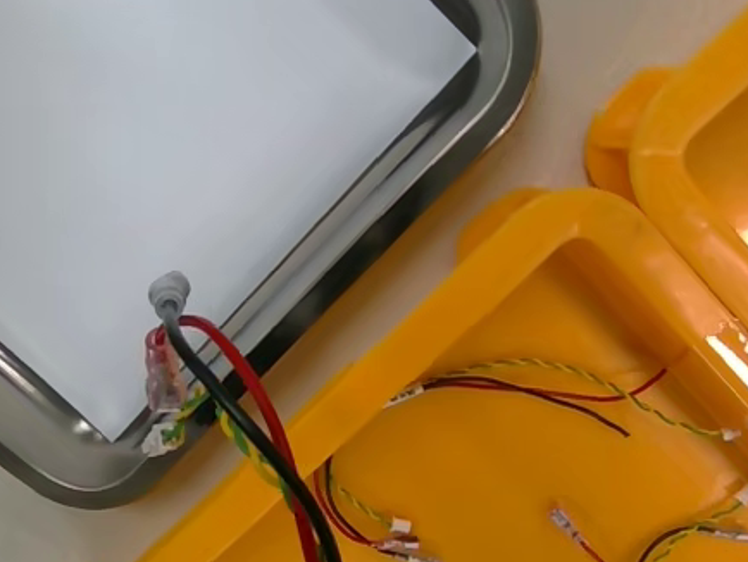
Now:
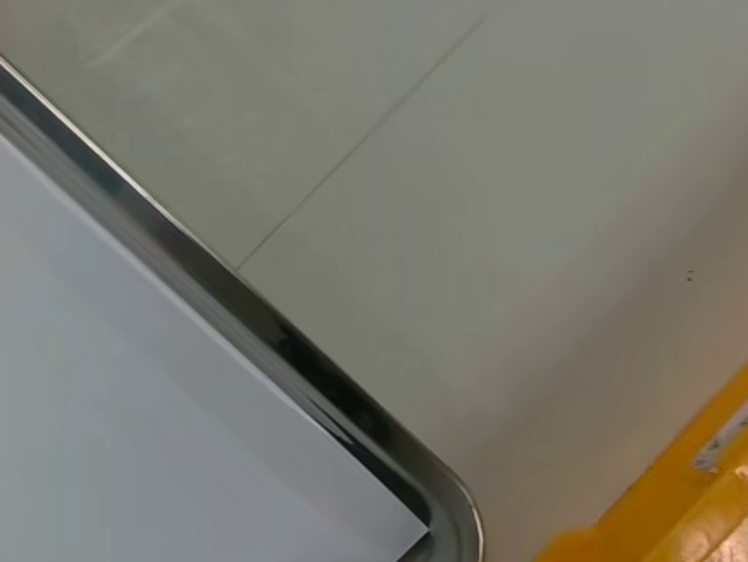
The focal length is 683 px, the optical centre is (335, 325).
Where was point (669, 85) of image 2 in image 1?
out of view
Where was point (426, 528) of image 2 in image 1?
[474, 49]
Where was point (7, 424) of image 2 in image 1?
out of view
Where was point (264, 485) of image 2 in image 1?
[291, 0]
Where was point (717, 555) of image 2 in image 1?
out of view
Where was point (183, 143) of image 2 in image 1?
out of view
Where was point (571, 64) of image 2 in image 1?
out of view
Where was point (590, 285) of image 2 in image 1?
out of view
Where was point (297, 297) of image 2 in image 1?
out of view
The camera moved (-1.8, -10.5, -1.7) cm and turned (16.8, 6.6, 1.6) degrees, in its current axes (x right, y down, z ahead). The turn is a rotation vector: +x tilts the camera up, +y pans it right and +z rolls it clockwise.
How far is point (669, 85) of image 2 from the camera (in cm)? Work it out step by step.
Same point in image 1: out of view, so can't triangulate
Estimated depth ~ 28.7 cm
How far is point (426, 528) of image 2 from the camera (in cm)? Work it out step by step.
Same point in image 1: (474, 49)
Lens distortion: small
Without the rotation = (474, 49) rotated by (-16.8, -6.6, -1.6) degrees = (382, 263)
Disparity in y = 263 - 528 = -265 px
Pixels from centre = 263 - 325 = -62 px
Depth = (focal length * move down - pixels from centre * move ahead) / disparity = (683 * (-10.5) - (-62) * (-1.7)) / (-265) = (-7171.5 - 105.4) / (-265) = -7276.9 / (-265) = 27.5 cm
